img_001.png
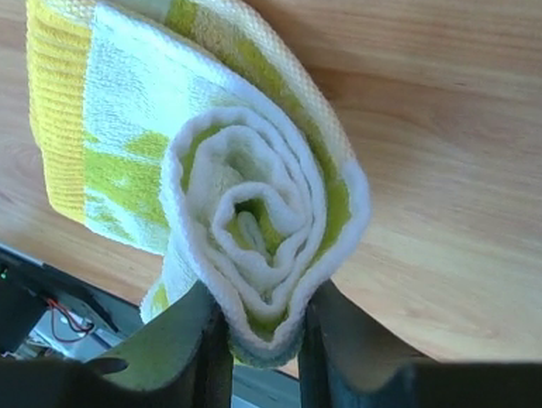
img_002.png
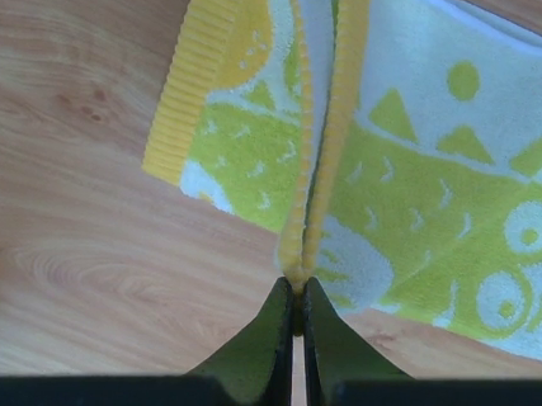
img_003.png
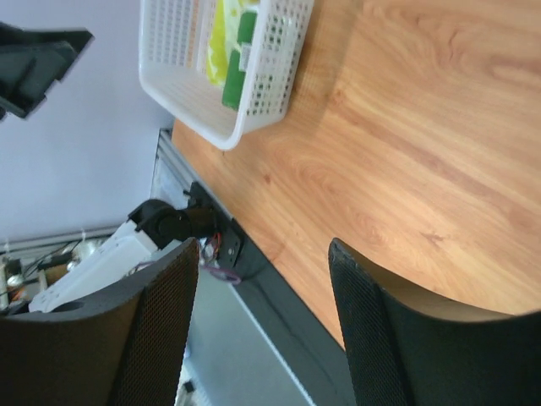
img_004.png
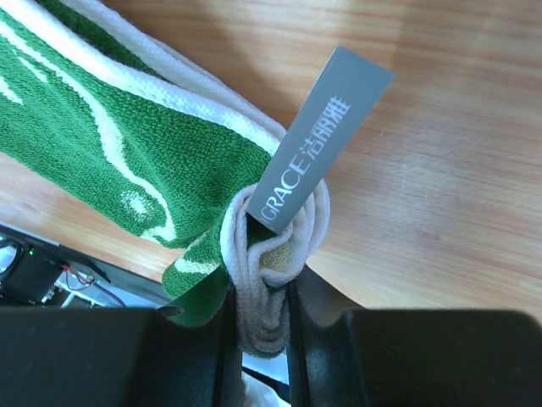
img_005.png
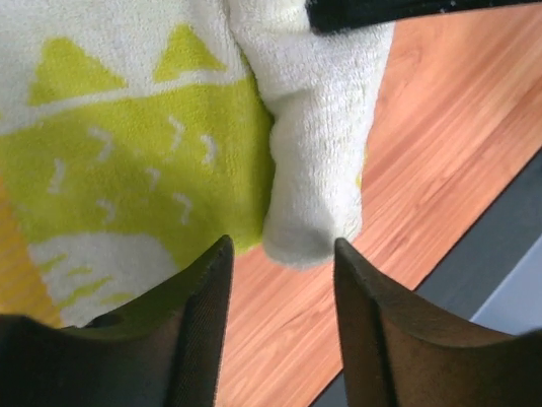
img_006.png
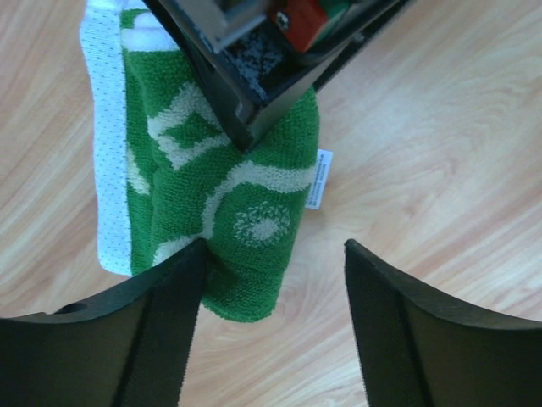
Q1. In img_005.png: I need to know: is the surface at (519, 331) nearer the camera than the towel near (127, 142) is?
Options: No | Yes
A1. No

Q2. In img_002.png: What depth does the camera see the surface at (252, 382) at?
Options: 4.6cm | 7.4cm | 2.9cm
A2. 7.4cm

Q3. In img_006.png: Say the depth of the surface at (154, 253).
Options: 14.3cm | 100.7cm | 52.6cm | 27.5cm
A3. 14.3cm

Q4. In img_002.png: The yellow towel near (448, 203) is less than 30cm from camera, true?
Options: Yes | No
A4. Yes

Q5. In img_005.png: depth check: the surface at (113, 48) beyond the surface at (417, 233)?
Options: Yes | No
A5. No

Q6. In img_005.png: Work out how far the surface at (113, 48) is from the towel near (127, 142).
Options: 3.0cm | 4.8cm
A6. 3.0cm

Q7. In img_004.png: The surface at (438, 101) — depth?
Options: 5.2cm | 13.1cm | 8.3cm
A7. 8.3cm

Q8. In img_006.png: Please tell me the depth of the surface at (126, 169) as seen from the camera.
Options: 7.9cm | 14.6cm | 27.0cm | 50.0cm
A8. 14.6cm

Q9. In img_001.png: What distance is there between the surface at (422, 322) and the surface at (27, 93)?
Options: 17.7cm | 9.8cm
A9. 17.7cm

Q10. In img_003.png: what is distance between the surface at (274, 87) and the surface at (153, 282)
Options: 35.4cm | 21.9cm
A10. 35.4cm

